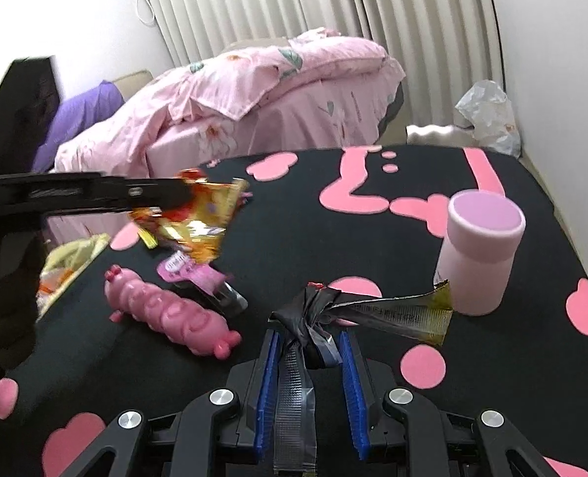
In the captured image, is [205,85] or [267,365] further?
[205,85]

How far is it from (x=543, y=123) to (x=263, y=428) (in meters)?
1.503

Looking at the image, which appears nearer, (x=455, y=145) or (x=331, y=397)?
(x=331, y=397)

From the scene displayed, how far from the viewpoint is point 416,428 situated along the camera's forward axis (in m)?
0.060

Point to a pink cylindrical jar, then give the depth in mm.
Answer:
(480,253), 146 mm

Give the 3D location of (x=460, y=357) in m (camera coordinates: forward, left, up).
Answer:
(0.148, -0.096, -0.067)

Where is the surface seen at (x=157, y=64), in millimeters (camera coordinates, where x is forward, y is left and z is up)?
(2371, 1308, 1683)

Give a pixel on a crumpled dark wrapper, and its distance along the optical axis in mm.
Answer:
(308,321), 119 mm

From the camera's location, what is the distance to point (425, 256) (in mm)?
223

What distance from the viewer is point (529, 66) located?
0.951 meters

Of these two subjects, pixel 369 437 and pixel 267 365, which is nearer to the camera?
pixel 369 437

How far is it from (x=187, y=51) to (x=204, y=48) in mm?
208

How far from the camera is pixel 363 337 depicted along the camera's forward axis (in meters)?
0.177

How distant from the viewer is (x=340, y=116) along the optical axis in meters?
0.648

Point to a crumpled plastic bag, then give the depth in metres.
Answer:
[488,114], 1.294 metres

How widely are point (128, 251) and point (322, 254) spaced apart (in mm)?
237

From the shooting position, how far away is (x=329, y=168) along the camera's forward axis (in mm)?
391

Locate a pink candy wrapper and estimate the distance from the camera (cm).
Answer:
(190, 272), 23.7 cm

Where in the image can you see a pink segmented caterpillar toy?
(170, 317)

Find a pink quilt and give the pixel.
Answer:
[258, 80]

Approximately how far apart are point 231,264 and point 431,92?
2.099 m

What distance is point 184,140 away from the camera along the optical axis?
1.967 ft

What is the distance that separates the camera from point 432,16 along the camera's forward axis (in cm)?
146.0
